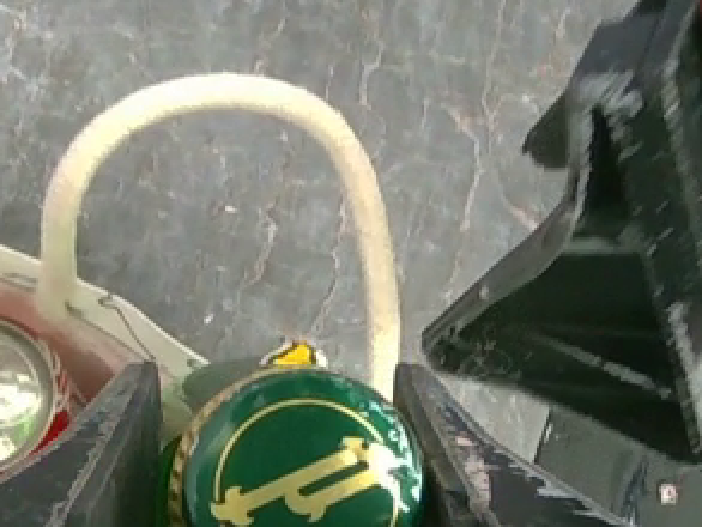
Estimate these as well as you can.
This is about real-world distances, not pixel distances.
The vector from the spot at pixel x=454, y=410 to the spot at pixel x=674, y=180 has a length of 60 millimetres.
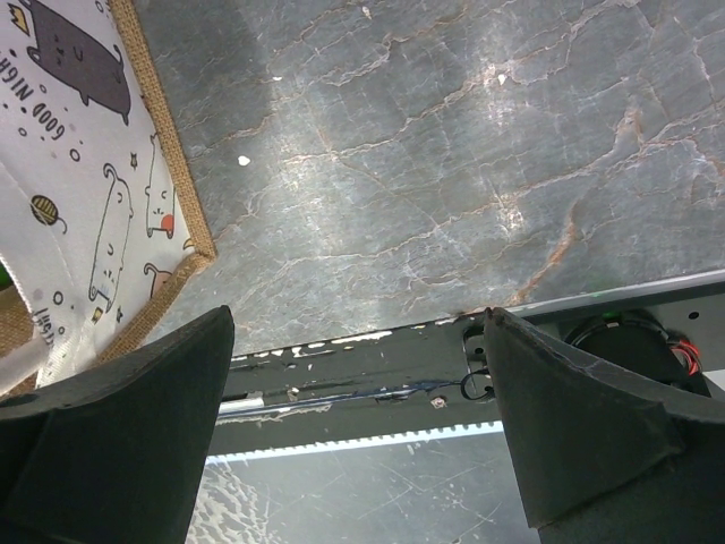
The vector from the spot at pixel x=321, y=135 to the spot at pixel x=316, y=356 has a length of 178 millimetres.
